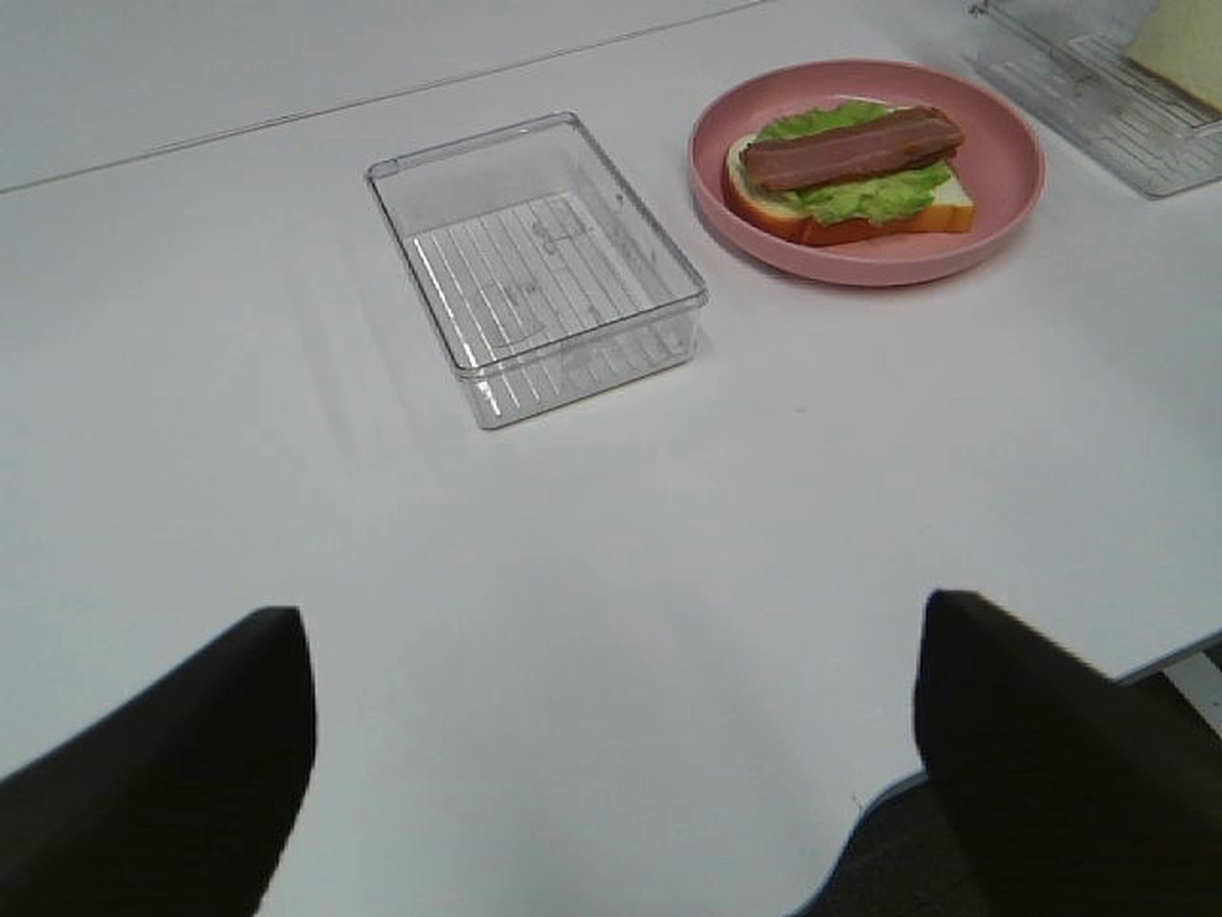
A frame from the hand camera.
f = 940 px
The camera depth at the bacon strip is 0.566 metres.
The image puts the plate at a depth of 0.581 metres.
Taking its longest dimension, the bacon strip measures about 0.132 metres.
